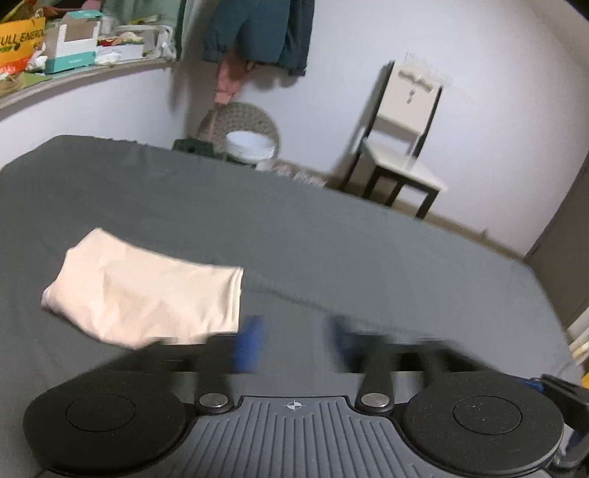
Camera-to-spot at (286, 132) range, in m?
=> 1.50 m.
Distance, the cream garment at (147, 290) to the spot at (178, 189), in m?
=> 0.21 m.
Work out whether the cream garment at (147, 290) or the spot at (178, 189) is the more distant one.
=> The spot at (178, 189).
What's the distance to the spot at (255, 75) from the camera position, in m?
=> 1.27 m.
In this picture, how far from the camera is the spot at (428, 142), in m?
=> 1.43 m.
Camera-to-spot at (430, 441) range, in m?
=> 0.05 m.
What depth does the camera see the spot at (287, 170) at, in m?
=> 1.50 m.
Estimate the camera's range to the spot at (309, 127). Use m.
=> 1.47 m.
